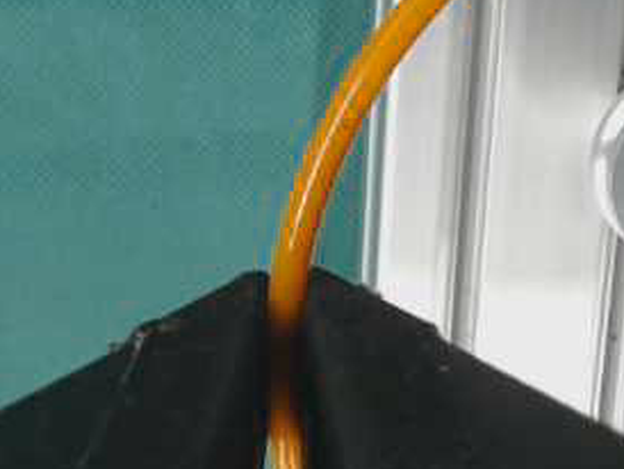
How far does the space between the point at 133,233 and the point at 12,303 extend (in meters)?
0.03

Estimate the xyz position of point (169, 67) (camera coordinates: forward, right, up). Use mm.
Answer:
(286, -28, 32)

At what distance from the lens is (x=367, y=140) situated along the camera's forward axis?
292mm

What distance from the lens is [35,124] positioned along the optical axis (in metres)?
0.29

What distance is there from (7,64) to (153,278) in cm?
5.2

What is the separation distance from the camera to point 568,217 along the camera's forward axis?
274 mm

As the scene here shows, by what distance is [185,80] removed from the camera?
0.29 m

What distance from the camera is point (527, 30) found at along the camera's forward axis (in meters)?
0.26

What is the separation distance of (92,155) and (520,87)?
0.09 metres

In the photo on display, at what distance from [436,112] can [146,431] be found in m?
0.18

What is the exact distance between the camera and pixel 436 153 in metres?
0.27

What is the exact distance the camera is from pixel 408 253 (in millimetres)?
273

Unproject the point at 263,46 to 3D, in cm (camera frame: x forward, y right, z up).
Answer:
(28.6, -0.9, 3.6)

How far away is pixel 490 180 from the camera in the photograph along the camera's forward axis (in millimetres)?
270

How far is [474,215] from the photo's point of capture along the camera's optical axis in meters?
0.27

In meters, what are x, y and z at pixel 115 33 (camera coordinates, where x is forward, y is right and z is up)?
(0.283, -0.038, 0.039)

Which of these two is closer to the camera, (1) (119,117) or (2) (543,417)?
(2) (543,417)

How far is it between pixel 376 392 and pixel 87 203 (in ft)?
0.64

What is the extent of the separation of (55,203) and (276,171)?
4.4 cm
